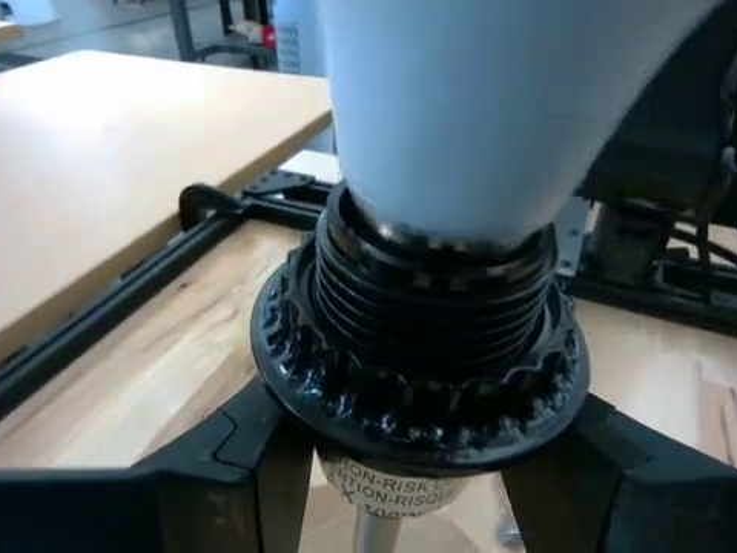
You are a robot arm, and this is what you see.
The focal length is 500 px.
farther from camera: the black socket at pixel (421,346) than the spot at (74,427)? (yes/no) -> No.
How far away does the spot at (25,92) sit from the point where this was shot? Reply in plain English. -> Somewhere near 88.4 centimeters.
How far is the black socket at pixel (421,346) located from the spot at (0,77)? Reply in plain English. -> That's roughly 123.5 centimeters.
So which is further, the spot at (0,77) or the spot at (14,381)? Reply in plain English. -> I think the spot at (0,77).
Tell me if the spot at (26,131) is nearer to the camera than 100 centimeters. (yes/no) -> Yes.
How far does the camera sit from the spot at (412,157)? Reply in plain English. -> Maybe 5.7 centimeters.
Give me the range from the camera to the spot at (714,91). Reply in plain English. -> Close to 31.0 centimeters.
